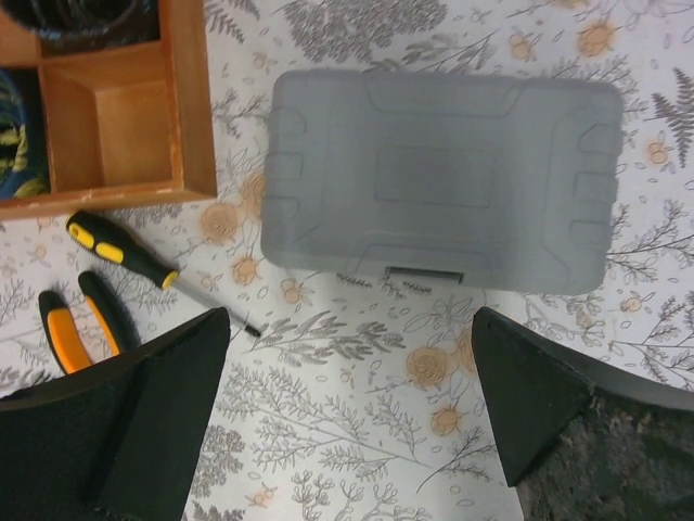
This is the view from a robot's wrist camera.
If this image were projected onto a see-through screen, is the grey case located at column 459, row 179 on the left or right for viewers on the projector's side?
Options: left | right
right
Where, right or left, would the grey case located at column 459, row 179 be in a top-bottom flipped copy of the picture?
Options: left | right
right
